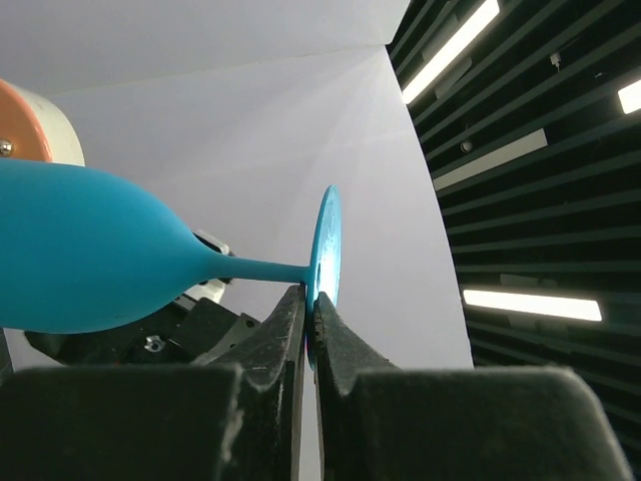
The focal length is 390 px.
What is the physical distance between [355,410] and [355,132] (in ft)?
3.10

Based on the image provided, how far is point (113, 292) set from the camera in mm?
149

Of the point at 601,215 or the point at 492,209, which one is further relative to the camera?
the point at 492,209

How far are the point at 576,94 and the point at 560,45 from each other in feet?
0.78

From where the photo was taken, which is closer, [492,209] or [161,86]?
[161,86]

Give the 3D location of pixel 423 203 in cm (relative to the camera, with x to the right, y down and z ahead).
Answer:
(26.0, -9.3, 92.9)

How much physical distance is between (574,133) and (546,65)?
1.212 feet

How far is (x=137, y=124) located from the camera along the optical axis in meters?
0.87

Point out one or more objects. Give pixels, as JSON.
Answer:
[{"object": "blue glass", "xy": [91, 261]}]

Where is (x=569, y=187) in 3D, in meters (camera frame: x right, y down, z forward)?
(1.289, -0.278, 1.952)

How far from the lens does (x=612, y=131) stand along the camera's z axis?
1626 mm

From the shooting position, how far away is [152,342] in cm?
31.3

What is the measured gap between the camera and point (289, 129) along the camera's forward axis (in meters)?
0.92

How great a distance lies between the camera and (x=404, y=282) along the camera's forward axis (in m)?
0.90

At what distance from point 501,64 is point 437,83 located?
66.9cm

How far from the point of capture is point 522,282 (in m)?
2.49

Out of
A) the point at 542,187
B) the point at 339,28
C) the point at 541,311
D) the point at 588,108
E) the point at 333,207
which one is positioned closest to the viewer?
the point at 333,207

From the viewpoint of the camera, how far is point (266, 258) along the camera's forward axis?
87.4cm
